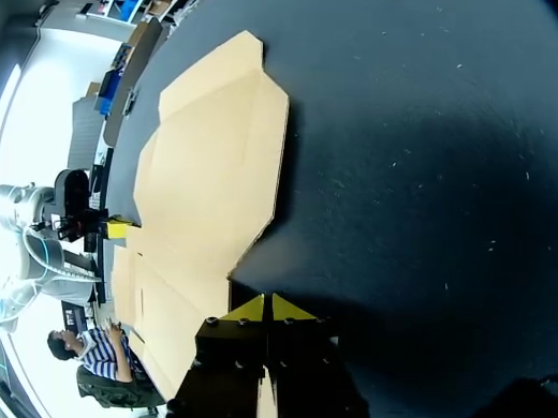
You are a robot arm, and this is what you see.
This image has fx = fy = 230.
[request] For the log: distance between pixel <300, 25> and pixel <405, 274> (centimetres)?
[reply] 15.7 cm
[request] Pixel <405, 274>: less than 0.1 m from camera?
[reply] Yep
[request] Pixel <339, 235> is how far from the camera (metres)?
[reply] 0.090 m
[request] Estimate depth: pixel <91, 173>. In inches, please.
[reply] 38.9 in
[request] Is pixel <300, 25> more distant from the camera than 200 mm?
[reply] Nope
